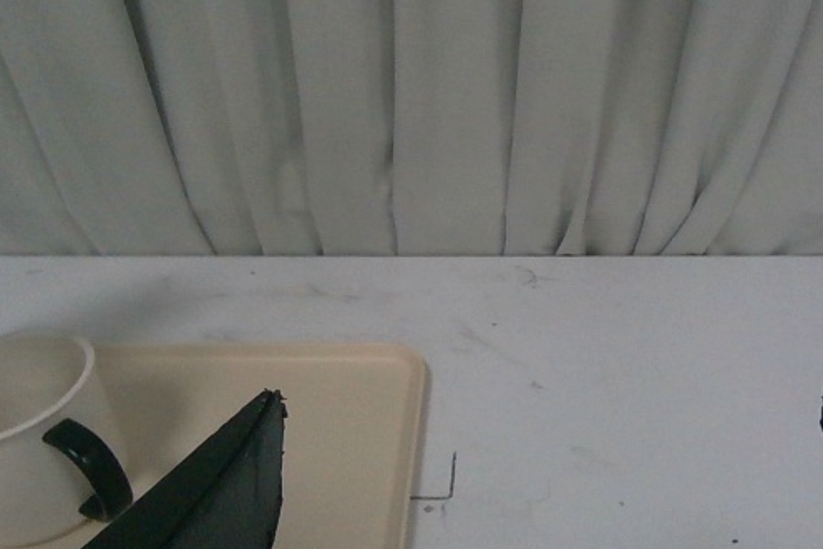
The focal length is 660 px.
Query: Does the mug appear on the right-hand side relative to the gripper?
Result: no
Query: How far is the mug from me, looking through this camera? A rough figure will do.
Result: around 13 inches
